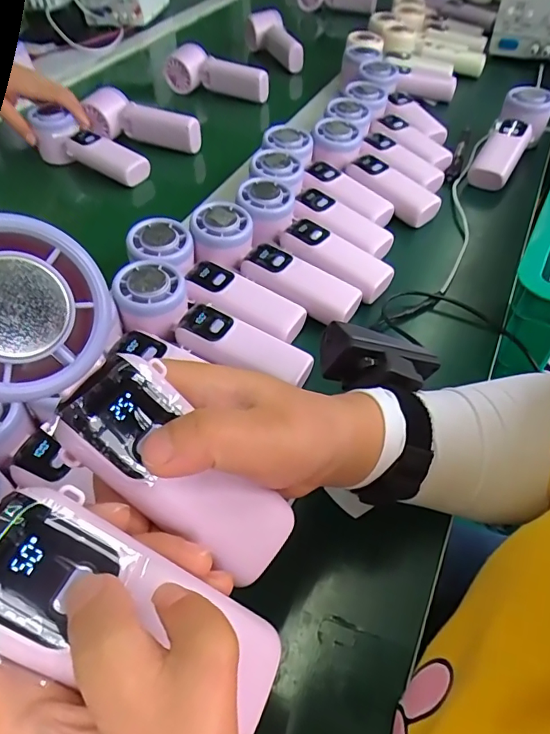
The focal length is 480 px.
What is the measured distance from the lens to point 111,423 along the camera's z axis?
169 millimetres

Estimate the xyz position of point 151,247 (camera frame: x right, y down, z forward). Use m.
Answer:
(-0.104, -0.100, 0.402)

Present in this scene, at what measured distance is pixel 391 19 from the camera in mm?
832

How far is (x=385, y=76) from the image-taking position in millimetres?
663

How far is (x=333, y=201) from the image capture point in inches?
18.88

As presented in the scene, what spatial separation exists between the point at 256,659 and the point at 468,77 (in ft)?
3.016

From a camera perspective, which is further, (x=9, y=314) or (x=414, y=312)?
(x=414, y=312)

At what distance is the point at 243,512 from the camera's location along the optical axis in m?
0.196

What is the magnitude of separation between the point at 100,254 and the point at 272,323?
420 mm

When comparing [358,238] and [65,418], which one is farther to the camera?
[358,238]

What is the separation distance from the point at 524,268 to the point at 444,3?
91.9cm

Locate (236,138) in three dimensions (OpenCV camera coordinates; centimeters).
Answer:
(-6.6, -39.2, 82.4)

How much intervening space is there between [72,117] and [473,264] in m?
0.514

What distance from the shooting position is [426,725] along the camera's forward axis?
205mm

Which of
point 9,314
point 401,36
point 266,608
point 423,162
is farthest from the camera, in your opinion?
point 401,36

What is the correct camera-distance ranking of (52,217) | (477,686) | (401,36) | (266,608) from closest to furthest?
(477,686), (266,608), (52,217), (401,36)

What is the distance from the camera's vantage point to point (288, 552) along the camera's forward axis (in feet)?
1.152

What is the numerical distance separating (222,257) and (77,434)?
28.6cm

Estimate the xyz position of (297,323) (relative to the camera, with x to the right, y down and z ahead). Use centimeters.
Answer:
(1.8, -3.5, 38.9)

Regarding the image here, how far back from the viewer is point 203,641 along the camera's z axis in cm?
11.7

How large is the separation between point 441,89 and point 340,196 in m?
0.389

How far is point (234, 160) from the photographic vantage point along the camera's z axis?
855 mm

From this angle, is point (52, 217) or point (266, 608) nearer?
point (266, 608)
